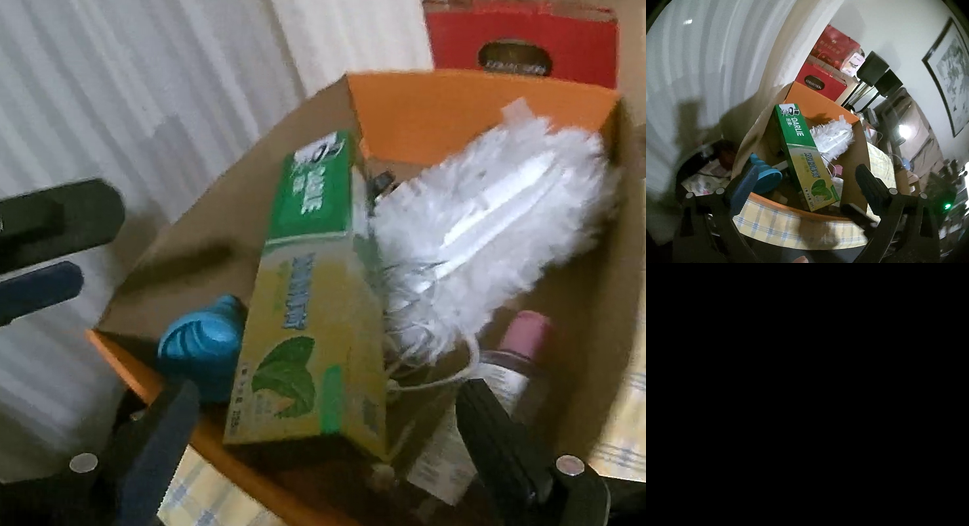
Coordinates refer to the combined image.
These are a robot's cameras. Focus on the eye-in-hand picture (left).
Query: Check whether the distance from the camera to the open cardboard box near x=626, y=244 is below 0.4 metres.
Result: yes
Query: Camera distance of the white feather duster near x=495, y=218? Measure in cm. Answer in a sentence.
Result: Looking through the camera, the white feather duster near x=495, y=218 is about 21.6 centimetres away.
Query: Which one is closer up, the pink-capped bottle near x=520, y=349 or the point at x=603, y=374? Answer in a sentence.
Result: Measured from the camera, the closer of the pink-capped bottle near x=520, y=349 and the point at x=603, y=374 is the point at x=603, y=374.
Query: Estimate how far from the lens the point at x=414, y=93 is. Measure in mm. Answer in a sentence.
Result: The point at x=414, y=93 appears at a camera distance of 304 millimetres.
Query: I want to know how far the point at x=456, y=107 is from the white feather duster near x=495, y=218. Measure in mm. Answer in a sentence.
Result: The point at x=456, y=107 and the white feather duster near x=495, y=218 sit about 121 millimetres from each other.
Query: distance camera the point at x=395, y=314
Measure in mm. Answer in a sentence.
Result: The camera is separated from the point at x=395, y=314 by 229 millimetres.
